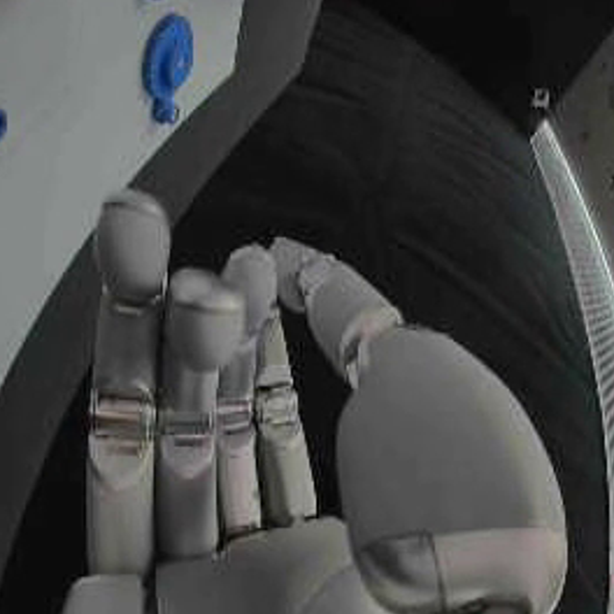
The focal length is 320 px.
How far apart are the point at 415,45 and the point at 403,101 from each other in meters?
1.01

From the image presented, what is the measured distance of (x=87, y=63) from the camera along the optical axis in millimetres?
153

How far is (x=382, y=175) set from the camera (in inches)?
53.13

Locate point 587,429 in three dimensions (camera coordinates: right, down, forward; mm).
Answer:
(1322, 432, 1064)

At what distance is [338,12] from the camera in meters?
2.28

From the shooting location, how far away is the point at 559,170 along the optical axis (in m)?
2.10

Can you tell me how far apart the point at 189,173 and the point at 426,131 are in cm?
172.2

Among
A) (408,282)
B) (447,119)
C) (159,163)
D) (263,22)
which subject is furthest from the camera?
(447,119)

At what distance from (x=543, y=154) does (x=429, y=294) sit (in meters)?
2.52

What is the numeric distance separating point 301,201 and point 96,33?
954 mm

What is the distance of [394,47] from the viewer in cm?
232.7

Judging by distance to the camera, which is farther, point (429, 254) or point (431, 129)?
point (431, 129)

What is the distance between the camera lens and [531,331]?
1211 millimetres

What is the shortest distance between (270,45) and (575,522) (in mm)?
1561

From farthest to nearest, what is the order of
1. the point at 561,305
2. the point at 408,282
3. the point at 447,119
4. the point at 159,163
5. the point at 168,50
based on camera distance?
the point at 447,119 > the point at 561,305 > the point at 408,282 > the point at 159,163 > the point at 168,50

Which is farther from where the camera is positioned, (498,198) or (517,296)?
(498,198)

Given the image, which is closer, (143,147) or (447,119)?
(143,147)

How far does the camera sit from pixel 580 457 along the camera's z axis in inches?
38.48

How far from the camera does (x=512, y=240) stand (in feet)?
4.93

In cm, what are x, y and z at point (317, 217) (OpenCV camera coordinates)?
(3.7, -25.4, 109.1)

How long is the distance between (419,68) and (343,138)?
1539mm

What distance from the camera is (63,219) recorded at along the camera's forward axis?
19.2 centimetres

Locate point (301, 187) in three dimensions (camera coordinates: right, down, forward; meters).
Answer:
(-0.021, -0.351, 1.116)
